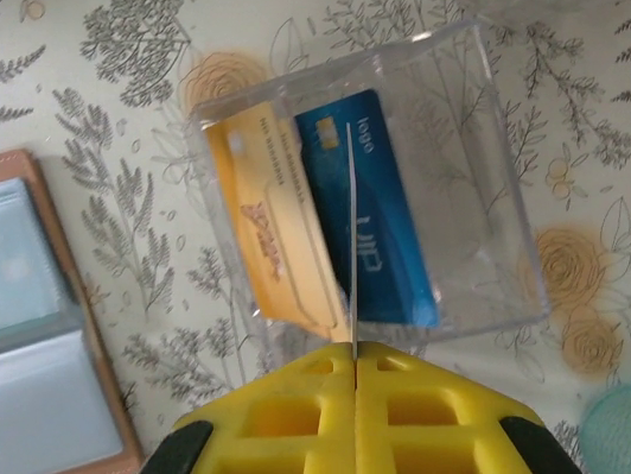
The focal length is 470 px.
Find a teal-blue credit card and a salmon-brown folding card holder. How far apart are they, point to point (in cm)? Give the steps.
Teal-blue credit card: at (394, 280), depth ≈ 16.7 cm
Salmon-brown folding card holder: at (45, 411), depth ≈ 20.7 cm
Offset across the image ≈ 16.8 cm
Depth offset = 20.7 − 16.7 = 4.0 cm
Distance = √(offset across the image² + depth offset²) = √(16.8² + 4.0²) = 17.3 cm
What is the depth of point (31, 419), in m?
0.208
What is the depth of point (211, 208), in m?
0.210
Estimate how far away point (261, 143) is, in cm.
16.9
